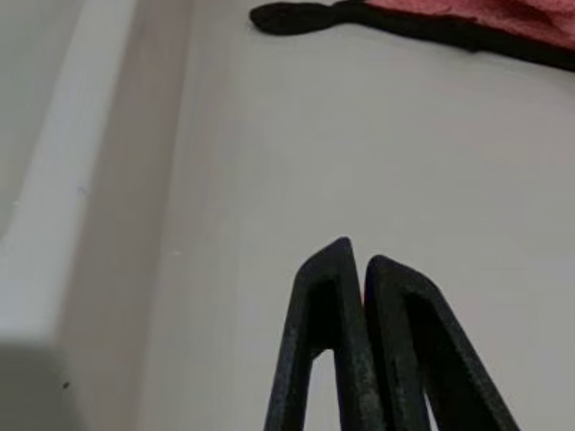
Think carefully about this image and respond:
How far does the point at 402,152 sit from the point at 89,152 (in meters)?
0.12

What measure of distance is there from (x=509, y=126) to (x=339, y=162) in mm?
61

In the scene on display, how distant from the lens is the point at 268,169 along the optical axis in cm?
29.8

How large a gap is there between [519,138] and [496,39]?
0.05 meters

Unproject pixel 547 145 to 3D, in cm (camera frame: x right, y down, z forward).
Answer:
(8.5, -2.2, 30.6)

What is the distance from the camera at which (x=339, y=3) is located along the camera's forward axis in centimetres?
36.8

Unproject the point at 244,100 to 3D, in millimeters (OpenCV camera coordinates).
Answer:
(-15, -39, 328)

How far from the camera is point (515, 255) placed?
0.27 m

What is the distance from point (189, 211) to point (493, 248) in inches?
3.61

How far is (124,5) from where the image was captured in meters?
0.27

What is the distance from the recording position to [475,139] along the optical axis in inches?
12.13

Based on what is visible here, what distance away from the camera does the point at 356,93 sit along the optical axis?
330 millimetres

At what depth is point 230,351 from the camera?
0.24 m

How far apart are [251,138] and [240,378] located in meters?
0.10

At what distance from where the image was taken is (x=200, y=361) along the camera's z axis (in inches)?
9.35

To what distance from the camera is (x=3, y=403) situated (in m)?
0.18

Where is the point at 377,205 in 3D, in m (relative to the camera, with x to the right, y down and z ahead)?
(0.027, -0.002, 0.283)
